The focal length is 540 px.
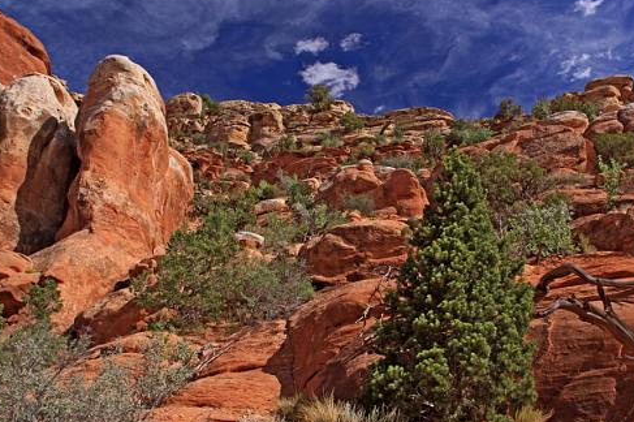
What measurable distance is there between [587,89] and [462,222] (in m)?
46.7

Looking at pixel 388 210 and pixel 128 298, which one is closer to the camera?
pixel 128 298

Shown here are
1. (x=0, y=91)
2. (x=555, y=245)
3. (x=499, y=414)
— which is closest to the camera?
(x=499, y=414)

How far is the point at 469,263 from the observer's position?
7.42m

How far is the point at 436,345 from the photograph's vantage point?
6769 millimetres

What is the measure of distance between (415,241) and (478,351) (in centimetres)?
220

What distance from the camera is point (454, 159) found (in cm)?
882

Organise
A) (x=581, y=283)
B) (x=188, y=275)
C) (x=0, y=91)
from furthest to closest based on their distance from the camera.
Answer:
(x=0, y=91) → (x=188, y=275) → (x=581, y=283)

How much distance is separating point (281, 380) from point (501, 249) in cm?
483

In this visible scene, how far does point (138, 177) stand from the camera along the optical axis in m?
23.5

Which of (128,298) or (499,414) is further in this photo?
(128,298)

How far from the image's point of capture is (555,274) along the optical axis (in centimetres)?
734

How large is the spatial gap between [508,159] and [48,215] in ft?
62.9

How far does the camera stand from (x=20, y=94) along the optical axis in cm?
2451

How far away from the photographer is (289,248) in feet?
68.1

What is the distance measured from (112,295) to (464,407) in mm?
13522

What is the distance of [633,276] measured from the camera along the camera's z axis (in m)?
8.94

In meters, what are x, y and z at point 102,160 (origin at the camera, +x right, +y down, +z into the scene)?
(-8.77, -2.05, 22.28)

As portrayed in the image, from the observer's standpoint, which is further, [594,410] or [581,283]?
[581,283]

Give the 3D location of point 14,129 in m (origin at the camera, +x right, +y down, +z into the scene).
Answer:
(-12.76, -3.44, 23.17)

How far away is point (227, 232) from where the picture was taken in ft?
58.2

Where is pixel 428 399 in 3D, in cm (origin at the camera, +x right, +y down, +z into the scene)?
(142, 239, 675)

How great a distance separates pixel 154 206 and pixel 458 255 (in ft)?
63.3
